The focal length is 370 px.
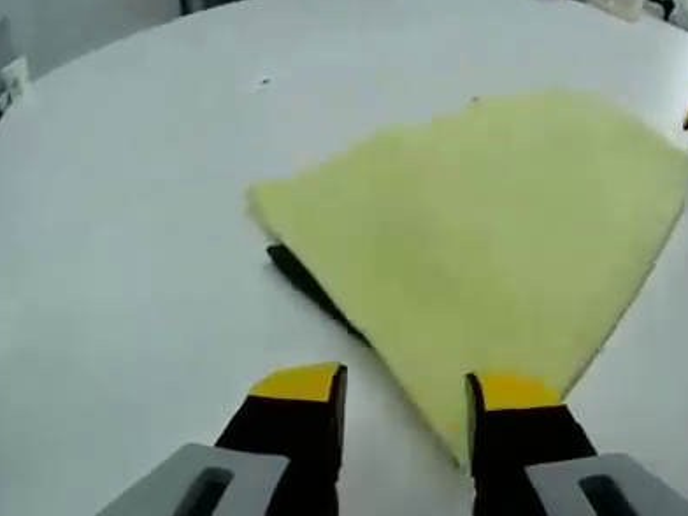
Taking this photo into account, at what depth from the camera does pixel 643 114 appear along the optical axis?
326 millimetres

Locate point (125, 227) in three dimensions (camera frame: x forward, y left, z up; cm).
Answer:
(24.6, 16.6, 1.7)

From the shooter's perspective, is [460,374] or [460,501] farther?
[460,374]

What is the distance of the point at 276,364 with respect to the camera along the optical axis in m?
0.178

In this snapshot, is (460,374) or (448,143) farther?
(448,143)

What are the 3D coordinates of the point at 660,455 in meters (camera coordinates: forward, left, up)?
(0.116, -0.148, -0.109)

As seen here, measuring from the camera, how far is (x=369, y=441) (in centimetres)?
15.0

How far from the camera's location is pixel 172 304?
0.665 ft

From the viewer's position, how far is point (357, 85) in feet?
1.205

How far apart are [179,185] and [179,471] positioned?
25.1 centimetres

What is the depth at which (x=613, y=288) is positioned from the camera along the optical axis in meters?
0.183

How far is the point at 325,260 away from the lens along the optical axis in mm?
214

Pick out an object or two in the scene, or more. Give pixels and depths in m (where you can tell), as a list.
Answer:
- white table (88, 207)
- yellow garment (492, 227): 0.224 m

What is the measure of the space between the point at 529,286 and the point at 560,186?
10.6cm

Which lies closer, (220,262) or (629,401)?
(629,401)

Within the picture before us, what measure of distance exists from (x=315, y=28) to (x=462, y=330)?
1.801 ft

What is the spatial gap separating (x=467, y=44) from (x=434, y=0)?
34.5cm

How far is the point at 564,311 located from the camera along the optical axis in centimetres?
18.0
